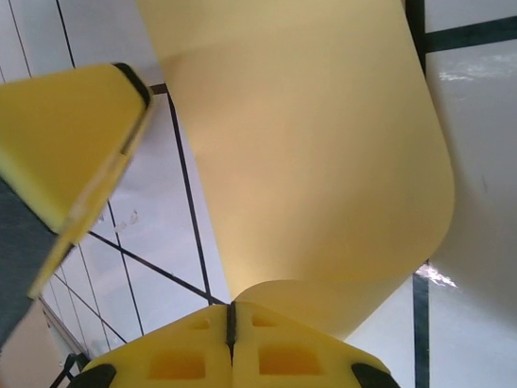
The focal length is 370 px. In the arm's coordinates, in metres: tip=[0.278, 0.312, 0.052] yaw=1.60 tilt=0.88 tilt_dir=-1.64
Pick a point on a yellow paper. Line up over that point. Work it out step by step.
Yellow paper: pixel (287, 57)
Spot straight below the gripper: (325, 265)
Error right in the image ≈ -0.018 m
Error up in the image ≈ 0.062 m
Image right, in the arm's axes = (cos(yaw), sin(yaw)) = (cos(1.60), sin(1.60)) = (-0.029, 1.000)
Image up, in the arm's axes = (-sin(yaw), cos(yaw)) = (-1.000, -0.029)
Move = error right · image right + error up · image up = -0.018 · (-0.029, 1.000) + 0.062 · (-1.000, -0.029) = (-0.061, -0.020) m
New position = tip + move = (0.278, 0.312) + (-0.061, -0.020) = (0.217, 0.292) m
Length of the move = √((-0.061)² + (-0.020)²) = 0.064 m
Already lined up (within 0.02 m)? 0.064 ≥ 0.02, so no
